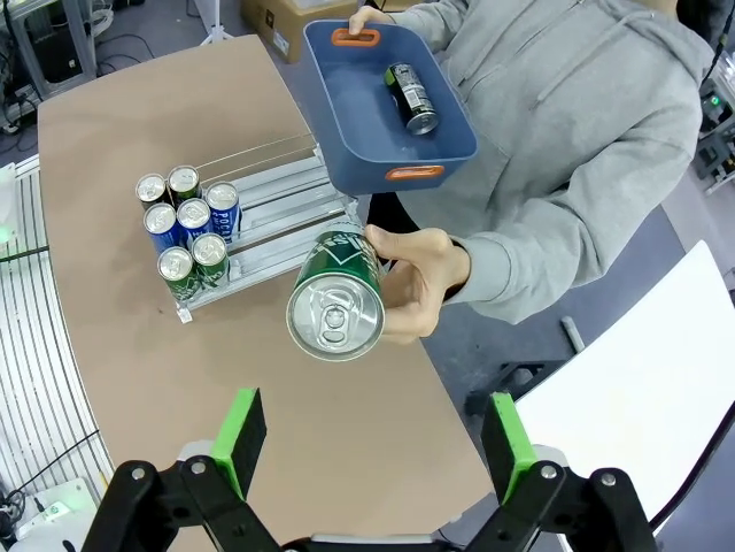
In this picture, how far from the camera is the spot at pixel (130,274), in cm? Approximately 66.1 cm.
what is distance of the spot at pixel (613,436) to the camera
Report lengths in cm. Approximately 81.0 cm.
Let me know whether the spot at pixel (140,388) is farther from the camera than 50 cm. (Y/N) Y.
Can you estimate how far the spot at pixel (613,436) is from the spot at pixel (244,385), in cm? Approximately 82.7 cm.
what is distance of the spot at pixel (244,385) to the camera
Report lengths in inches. Approximately 25.8 in.
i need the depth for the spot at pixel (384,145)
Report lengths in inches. Approximately 22.9 in.
